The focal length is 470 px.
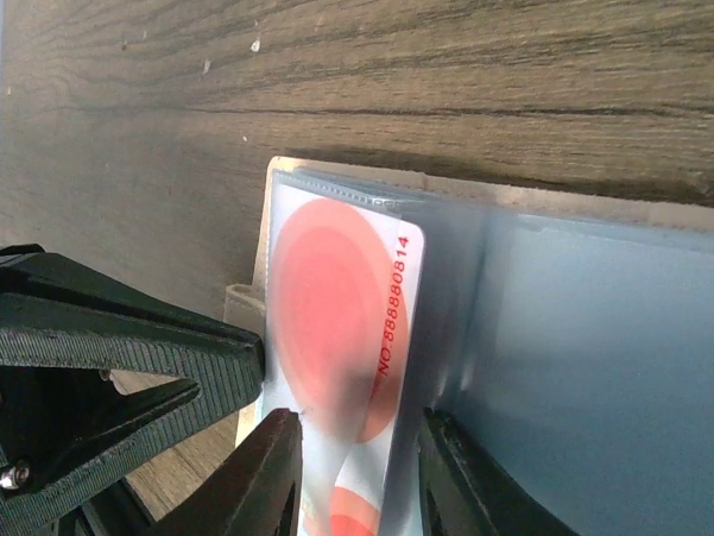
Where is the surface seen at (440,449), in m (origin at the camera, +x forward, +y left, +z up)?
(0.079, -0.014, -0.031)

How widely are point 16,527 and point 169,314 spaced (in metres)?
0.064

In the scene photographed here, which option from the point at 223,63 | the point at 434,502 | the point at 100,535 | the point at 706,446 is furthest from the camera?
the point at 100,535

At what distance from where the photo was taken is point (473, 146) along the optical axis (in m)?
0.098

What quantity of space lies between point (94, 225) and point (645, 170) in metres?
0.274

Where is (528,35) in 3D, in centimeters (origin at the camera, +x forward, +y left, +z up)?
(9.0, -3.3, 4.5)

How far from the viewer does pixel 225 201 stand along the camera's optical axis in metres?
0.165

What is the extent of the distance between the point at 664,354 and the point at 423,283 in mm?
41

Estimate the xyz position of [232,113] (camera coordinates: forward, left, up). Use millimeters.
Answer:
(163, 44, 54)

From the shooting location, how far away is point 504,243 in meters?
0.086

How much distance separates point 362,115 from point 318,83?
0.071 feet

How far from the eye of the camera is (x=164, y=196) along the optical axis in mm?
201

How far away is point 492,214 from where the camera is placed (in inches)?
3.46

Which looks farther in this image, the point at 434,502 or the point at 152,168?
the point at 152,168

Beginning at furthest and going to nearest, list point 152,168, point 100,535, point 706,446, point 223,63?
point 100,535
point 152,168
point 223,63
point 706,446

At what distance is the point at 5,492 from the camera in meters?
0.113

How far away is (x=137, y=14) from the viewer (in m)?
0.225

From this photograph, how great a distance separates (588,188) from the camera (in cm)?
8.2

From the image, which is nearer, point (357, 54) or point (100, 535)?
point (357, 54)

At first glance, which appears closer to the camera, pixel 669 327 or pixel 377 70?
pixel 669 327

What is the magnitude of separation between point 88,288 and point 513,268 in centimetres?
11.1

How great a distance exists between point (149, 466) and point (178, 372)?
0.125 meters

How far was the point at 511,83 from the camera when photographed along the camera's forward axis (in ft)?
0.302
